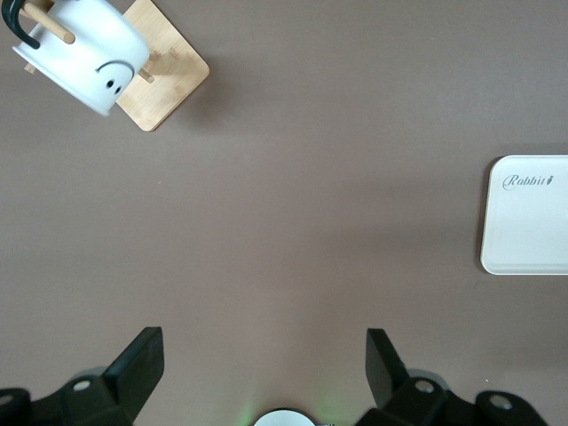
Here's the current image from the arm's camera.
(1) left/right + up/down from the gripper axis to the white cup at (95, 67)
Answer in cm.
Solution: You'd move 17.4 cm to the left and 19.1 cm up.
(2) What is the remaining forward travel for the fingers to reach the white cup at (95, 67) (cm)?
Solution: About 18.0 cm along the axis.
